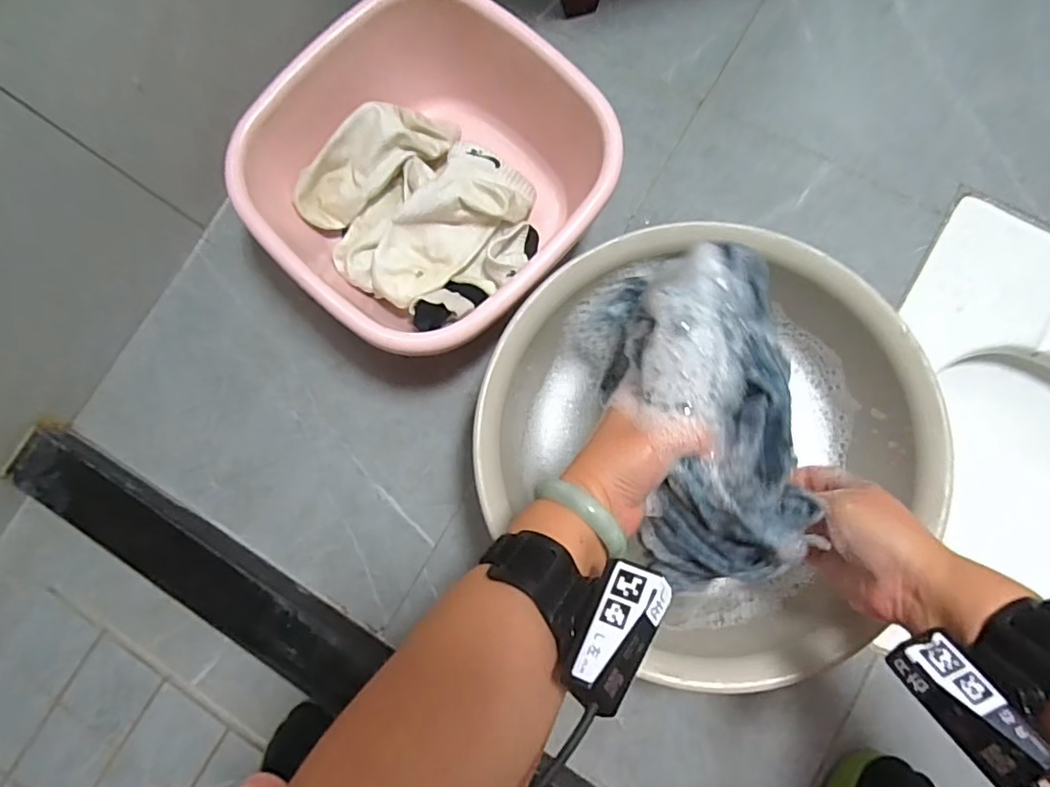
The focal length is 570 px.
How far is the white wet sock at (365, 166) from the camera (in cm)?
57.4
